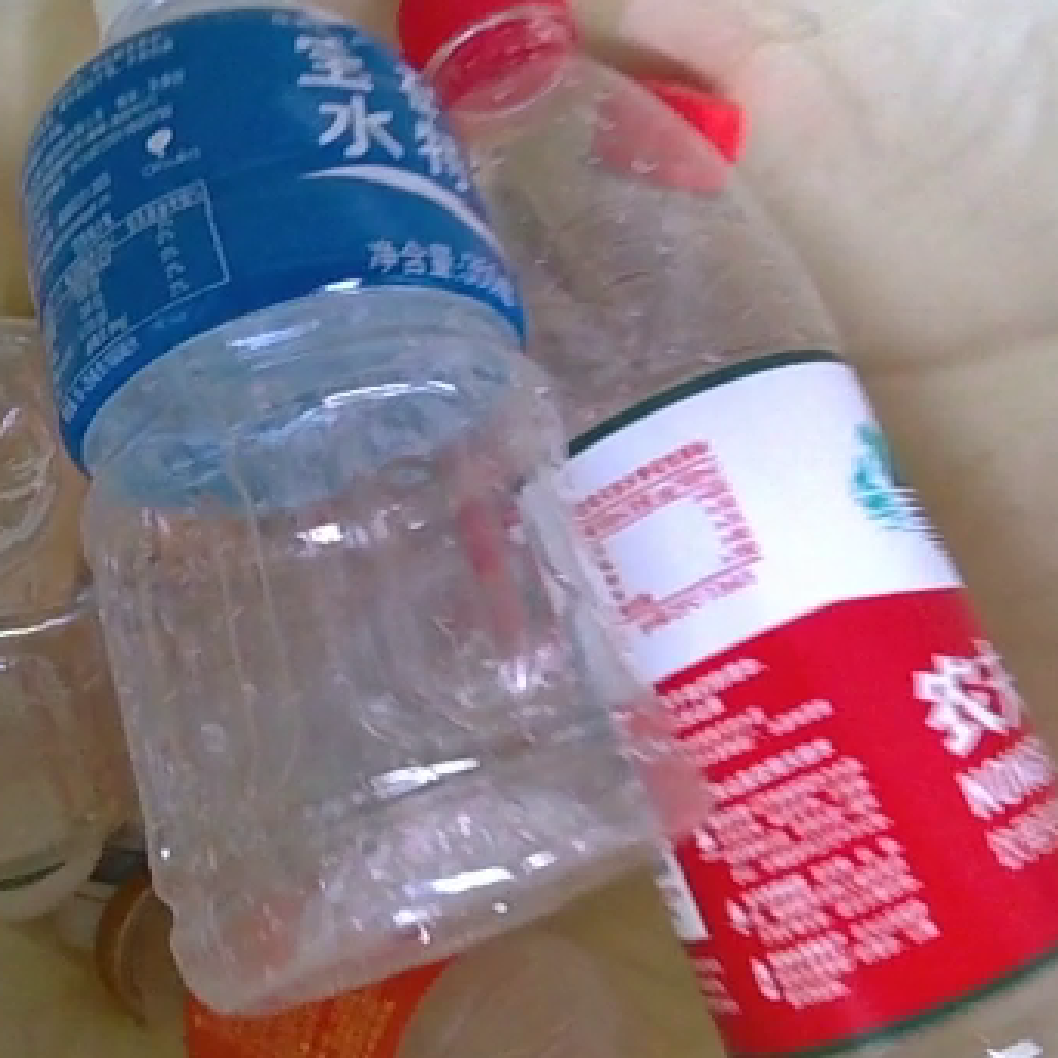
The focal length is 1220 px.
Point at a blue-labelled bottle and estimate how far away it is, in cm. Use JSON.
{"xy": [242, 215], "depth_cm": 14.5}
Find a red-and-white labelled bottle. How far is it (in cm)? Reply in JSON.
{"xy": [846, 740], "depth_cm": 16.2}
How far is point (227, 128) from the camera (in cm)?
15.1
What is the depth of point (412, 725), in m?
0.131
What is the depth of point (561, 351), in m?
0.187
